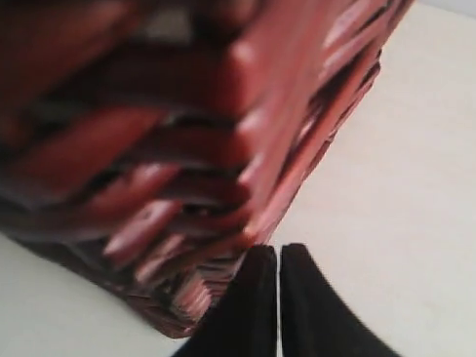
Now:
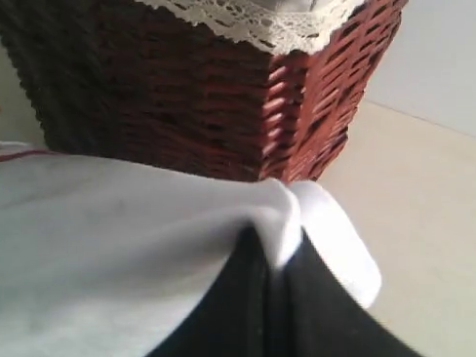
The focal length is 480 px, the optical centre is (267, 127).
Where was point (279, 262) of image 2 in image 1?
moved
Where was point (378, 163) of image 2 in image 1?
[435, 64]
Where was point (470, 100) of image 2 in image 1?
out of view
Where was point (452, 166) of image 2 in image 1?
out of view
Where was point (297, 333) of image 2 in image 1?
on the gripper
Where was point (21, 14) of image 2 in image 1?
out of view
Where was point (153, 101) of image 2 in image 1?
out of view
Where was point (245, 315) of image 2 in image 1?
on the gripper
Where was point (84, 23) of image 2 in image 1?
out of view
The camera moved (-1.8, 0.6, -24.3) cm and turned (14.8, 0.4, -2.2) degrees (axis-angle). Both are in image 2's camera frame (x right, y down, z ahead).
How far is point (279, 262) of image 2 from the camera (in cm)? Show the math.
Same point in image 1: it moved, so can't triangulate
Depth by eye ≈ 9.8 cm
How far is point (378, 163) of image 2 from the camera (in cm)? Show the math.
Same point in image 1: (435, 64)
Lens distortion: small
With the camera's turn undone = (435, 64) rotated by (-14.8, -0.4, 2.2) degrees = (431, 195)
Disparity in x = 431 - 378 = 53 px
Pixels from centre = 431 - 267 = 164 px
Depth = (focal length · move right - pixels from centre · move ahead) / disparity = (480 · (-1.8) - 164 · (-24.3)) / 53 = (-864 - (-3985.2)) / 53 = 3121.2 / 53 = 58.9 cm
